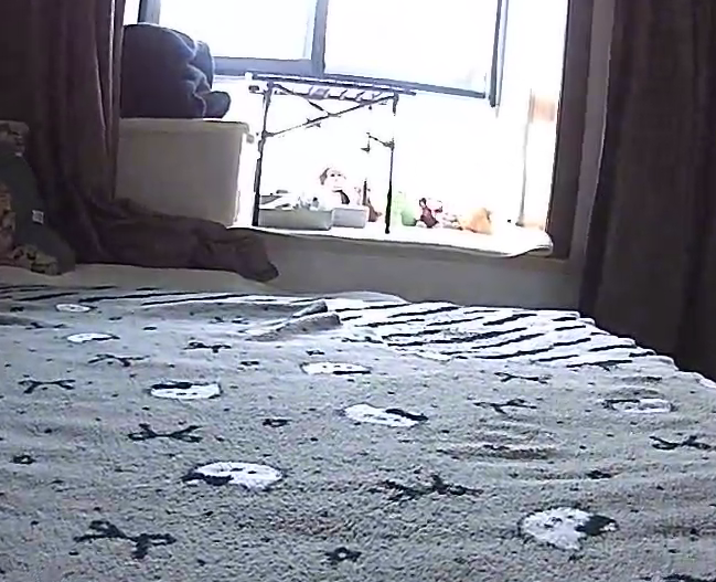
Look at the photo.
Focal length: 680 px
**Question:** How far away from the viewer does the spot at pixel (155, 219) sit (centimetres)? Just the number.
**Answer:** 184

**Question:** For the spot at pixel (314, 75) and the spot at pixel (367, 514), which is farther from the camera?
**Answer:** spot at pixel (314, 75)

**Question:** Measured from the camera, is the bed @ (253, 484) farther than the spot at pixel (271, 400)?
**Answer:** No.

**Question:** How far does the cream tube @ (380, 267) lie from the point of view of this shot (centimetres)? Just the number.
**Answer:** No cream tube in view.

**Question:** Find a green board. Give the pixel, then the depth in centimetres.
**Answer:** Not in the image.

